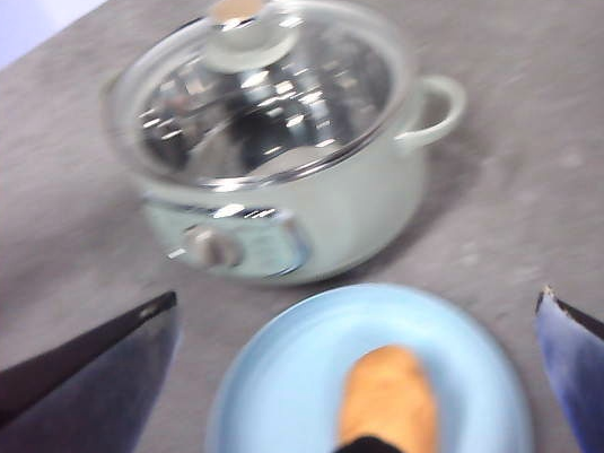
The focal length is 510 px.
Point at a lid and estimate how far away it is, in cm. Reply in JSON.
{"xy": [264, 90], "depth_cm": 48.9}
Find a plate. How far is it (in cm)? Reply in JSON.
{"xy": [272, 423], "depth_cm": 35.1}
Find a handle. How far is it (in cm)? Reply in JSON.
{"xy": [439, 85], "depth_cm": 39.1}
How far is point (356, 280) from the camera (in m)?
0.425
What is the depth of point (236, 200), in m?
0.330
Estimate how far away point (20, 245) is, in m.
0.503
